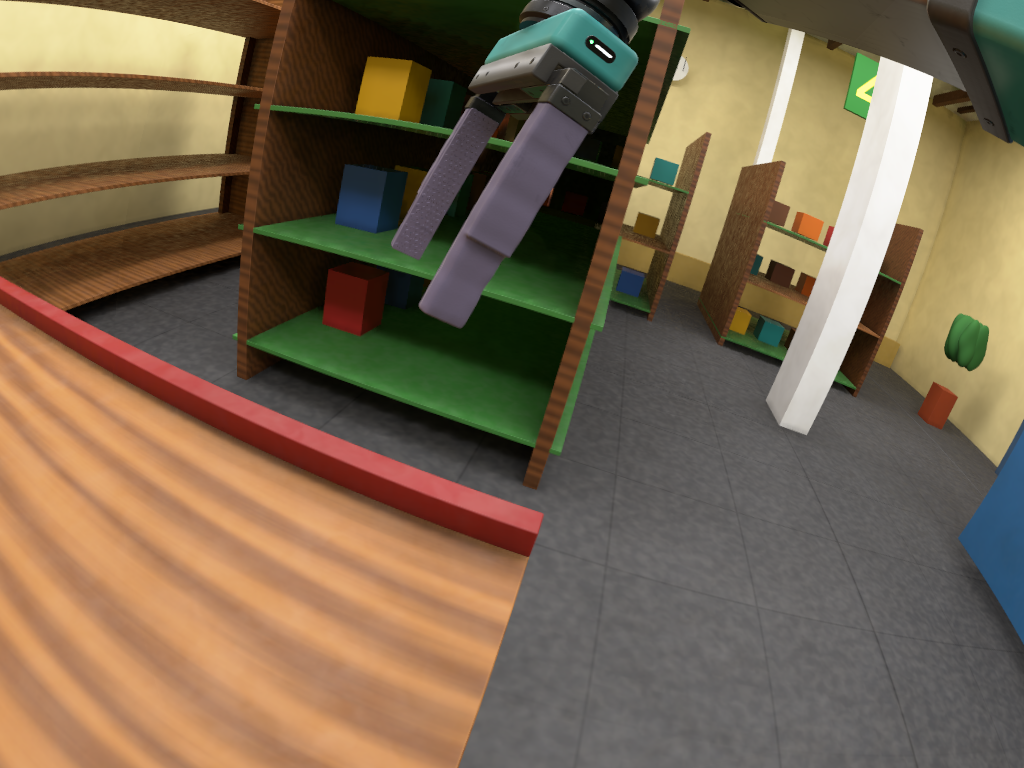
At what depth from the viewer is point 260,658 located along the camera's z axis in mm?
265

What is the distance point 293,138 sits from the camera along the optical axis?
5.935ft

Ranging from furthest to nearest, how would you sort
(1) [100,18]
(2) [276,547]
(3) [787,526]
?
(1) [100,18], (3) [787,526], (2) [276,547]

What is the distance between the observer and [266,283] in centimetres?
201.8

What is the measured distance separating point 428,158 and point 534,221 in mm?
996

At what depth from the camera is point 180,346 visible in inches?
86.12

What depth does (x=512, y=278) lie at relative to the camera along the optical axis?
1.927 meters

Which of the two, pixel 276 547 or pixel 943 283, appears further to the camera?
pixel 943 283

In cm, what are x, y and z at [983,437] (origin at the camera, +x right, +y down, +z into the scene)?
(581.1, 65.9, 431.7)

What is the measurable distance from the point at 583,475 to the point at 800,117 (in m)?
7.251

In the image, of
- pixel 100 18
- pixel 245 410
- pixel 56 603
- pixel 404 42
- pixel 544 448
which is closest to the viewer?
pixel 56 603

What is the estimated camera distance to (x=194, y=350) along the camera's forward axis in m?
2.193

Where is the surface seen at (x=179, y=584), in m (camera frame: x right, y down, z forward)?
(-0.238, 0.144, 0.289)

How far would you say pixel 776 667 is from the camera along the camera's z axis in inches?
51.77

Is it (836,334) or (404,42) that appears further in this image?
(836,334)

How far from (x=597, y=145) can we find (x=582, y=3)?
191.61 inches

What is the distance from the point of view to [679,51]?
1434 millimetres

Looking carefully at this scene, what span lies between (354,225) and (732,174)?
260.74 inches

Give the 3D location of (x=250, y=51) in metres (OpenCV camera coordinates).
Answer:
(-2.468, -3.139, 3.627)

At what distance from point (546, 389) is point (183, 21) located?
13.418ft

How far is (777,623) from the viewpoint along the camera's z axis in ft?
4.929

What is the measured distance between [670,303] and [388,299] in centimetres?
402.3

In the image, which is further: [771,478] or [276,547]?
[771,478]
